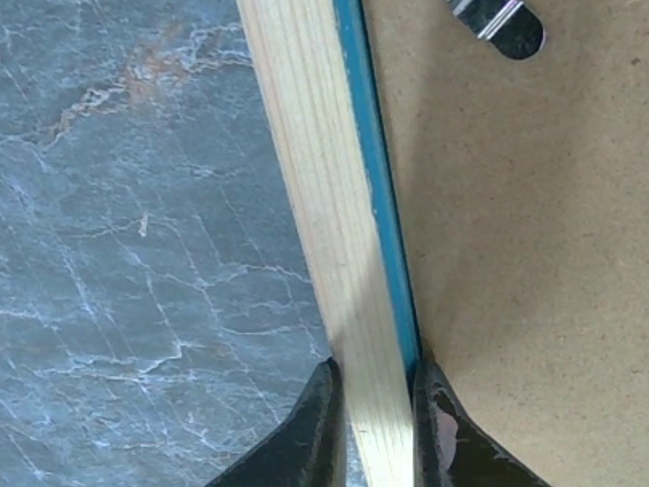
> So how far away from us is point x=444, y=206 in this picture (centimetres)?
13.2 centimetres
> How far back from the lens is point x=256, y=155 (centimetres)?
14.2 centimetres
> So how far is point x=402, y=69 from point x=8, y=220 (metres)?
0.107 metres
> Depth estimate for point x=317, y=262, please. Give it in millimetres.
143 millimetres
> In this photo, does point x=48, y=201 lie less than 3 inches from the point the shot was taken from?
No
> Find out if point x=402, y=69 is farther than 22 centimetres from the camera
No
